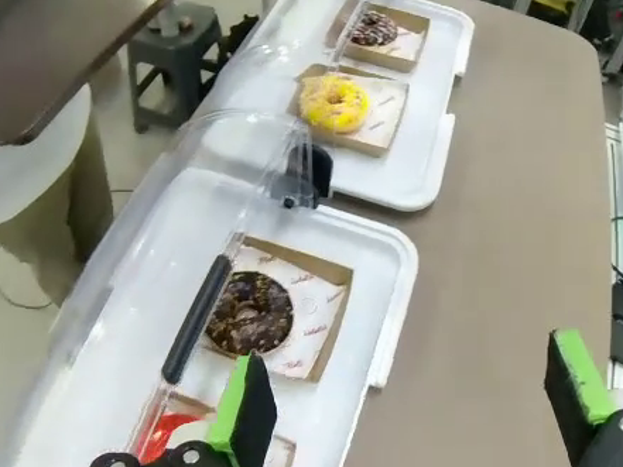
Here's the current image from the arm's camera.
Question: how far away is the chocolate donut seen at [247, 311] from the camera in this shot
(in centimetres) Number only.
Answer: 49.9

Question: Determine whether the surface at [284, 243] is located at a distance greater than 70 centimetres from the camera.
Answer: No

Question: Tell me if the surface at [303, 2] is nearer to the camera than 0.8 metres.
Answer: Yes

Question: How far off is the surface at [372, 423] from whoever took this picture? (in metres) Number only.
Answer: 0.476

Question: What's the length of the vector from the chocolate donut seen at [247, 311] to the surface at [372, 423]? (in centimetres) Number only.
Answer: 16.5

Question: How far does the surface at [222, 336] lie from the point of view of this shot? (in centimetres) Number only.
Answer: 48.0

